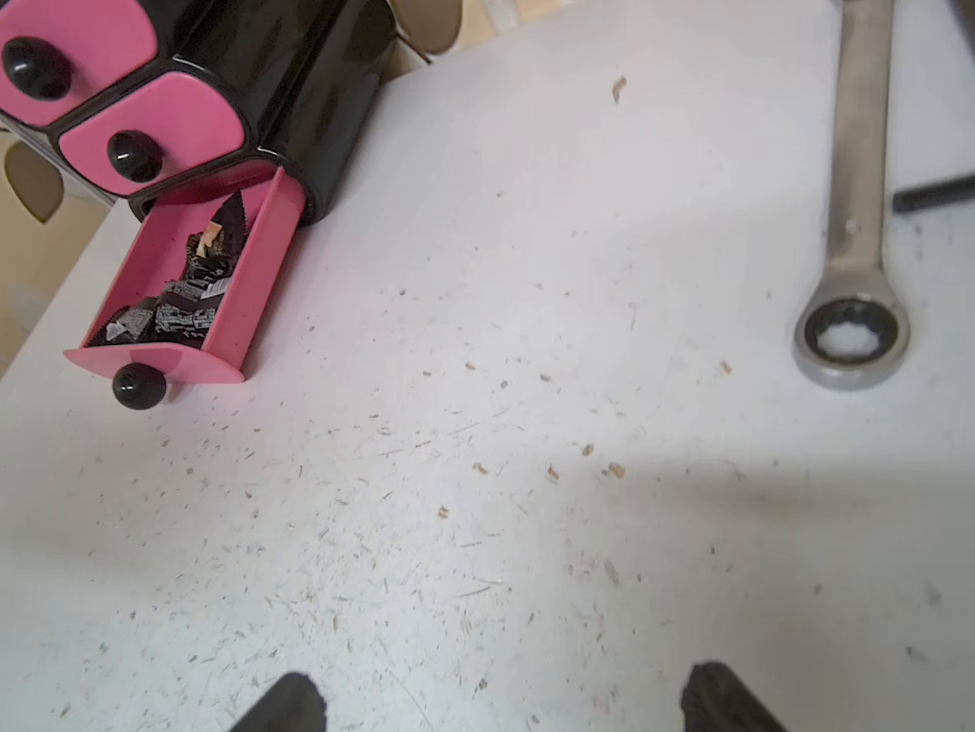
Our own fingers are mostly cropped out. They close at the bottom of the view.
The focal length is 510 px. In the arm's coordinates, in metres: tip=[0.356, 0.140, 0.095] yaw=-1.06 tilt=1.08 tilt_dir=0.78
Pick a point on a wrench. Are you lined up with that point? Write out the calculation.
Wrench: pixel (852, 332)
Spot straight below the gripper: (616, 726)
Error right in the image ≈ 0.100 m
Error up in the image ≈ 0.113 m
Image right, in the arm's axes = (cos(yaw), sin(yaw)) = (cos(-1.06), sin(-1.06)) = (0.489, -0.872)
Image up, in the arm's axes = (-sin(yaw), cos(yaw)) = (0.872, 0.489)
Move = error right × image right + error up × image up = 0.100 × (0.489, -0.872) + 0.113 × (0.872, 0.489) = (0.147, -0.032) m
New position = tip + move = (0.356, 0.140) + (0.147, -0.032) = (0.503, 0.108) m
Length of the move = √(0.147² + (-0.032)²) = 0.150 m
Lined up (within 0.02 m)? 0.150 ≥ 0.02, so no
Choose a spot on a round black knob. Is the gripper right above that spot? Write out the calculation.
Round black knob: pixel (39, 70)
Spot straight below the gripper: (616, 726)
Error right in the image ≈ -0.262 m
Error up in the image ≈ 0.304 m
Image right, in the arm's axes = (cos(yaw), sin(yaw)) = (cos(-1.06), sin(-1.06)) = (0.489, -0.872)
Image up, in the arm's axes = (-sin(yaw), cos(yaw)) = (0.872, 0.489)
Move = error right × image right + error up × image up = -0.262 × (0.489, -0.872) + 0.304 × (0.872, 0.489) = (0.137, 0.377) m
New position = tip + move = (0.356, 0.140) + (0.137, 0.377) = (0.493, 0.517) m
Length of the move = √(0.137² + 0.377²) = 0.401 m
Lined up (within 0.02 m)? 0.401 ≥ 0.02, so no
